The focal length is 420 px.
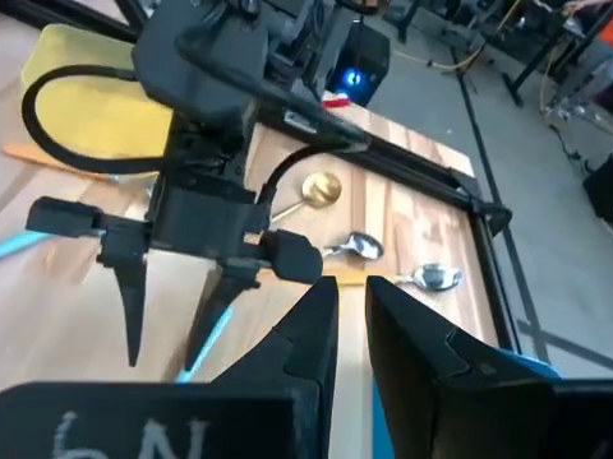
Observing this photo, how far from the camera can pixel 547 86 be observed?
4.318 metres

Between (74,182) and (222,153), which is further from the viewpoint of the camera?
(74,182)

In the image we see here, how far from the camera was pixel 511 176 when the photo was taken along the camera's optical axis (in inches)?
112.71

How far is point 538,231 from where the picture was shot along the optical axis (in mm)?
2506

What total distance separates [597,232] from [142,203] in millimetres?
3250

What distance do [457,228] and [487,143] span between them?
2.755m

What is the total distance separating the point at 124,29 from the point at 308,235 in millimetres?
386

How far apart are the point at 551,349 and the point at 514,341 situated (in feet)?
5.436

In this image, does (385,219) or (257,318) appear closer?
(257,318)

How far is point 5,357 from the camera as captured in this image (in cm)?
29.6

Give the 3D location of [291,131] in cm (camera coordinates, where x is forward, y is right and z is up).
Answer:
(60.5, -2.1, 14.2)

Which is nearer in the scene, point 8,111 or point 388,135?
point 8,111

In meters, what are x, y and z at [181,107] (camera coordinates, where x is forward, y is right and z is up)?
(0.203, -0.060, 0.059)

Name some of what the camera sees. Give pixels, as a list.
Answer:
- thin light-blue handle (212, 338)

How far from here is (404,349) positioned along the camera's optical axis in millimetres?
79

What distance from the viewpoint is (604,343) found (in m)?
2.027

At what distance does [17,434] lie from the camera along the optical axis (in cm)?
3.7

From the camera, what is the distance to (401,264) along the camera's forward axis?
0.523 meters
